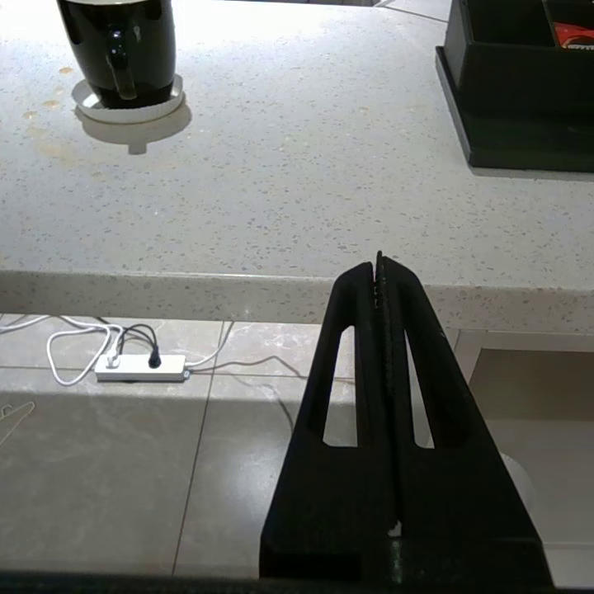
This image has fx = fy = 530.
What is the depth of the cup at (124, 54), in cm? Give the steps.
Physical size ≈ 8.0 cm
Edges: (74, 54), (174, 54)
Size in the image = 174 - 74 = 100 px
Depth = focal length * physical size / size in the image = 530 * 8.0 / 100 = 42.4 cm
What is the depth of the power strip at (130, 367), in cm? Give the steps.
Physical size ≈ 22.0 cm
Edges: (95, 367), (185, 368)
Size in the image = sqrt((185 - 95)^2 + (368 - 367)^2) = 90 px
Depth = focal length * physical size / size in the image = 530 * 22.0 / 90 = 129.6 cm
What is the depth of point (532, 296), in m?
0.315
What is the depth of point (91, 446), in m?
1.165
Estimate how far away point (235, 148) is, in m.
0.427
